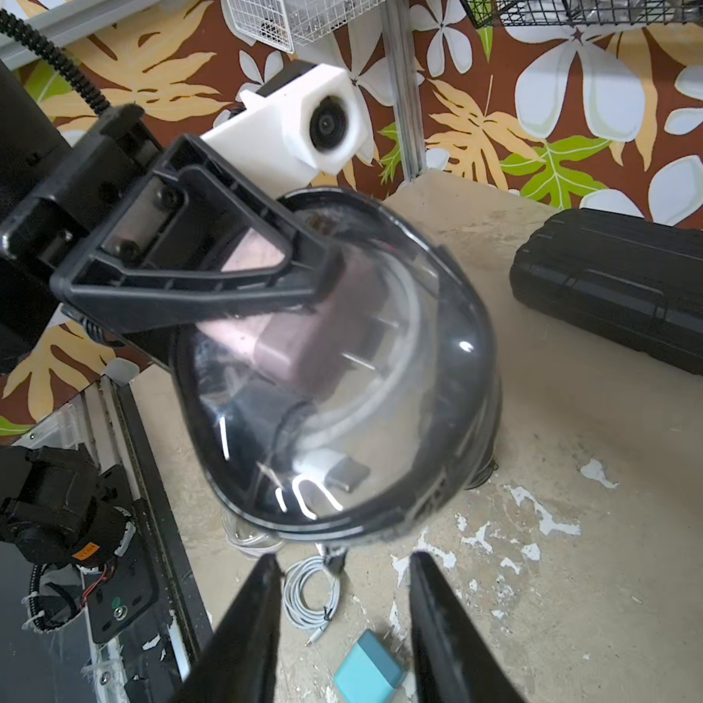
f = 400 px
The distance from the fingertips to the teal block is 29.0 centimetres.
